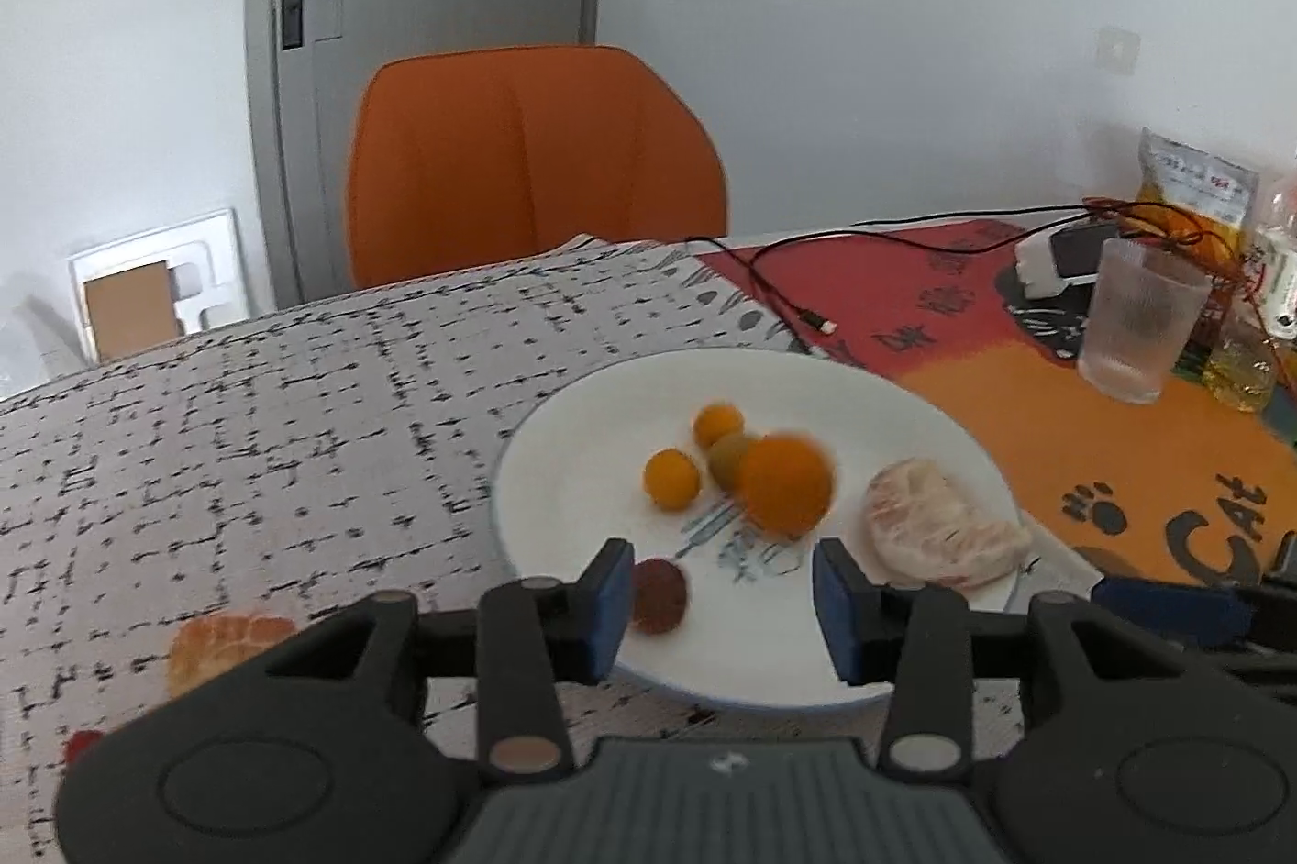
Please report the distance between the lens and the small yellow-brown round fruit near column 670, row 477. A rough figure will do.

28 cm

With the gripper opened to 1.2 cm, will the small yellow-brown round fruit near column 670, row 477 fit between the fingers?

No

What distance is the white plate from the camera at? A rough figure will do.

23 cm

